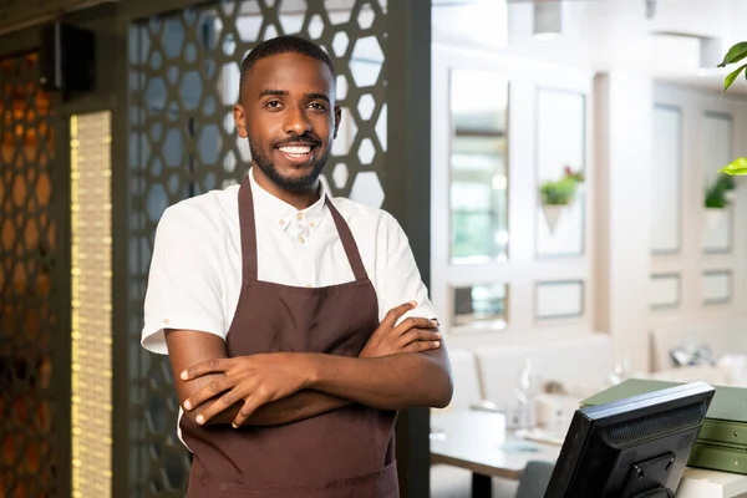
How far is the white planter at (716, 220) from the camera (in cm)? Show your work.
Endpoints: (704, 214), (727, 214)
Real span ≈ 19.9 cm
Span in pixels = 727 − 704 = 23 px
Focal length ≈ 1040 px
Depth = focal length × real span / span in pixels = 1040 × 19.9 / 23 = 899.8 cm
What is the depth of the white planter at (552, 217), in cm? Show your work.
Endpoints: (552, 204), (552, 234)
Real span ≈ 20.8 cm
Span in pixels = 234 − 204 = 30 px
Depth = focal length × real span / span in pixels = 1040 × 20.8 / 30 = 721.1 cm
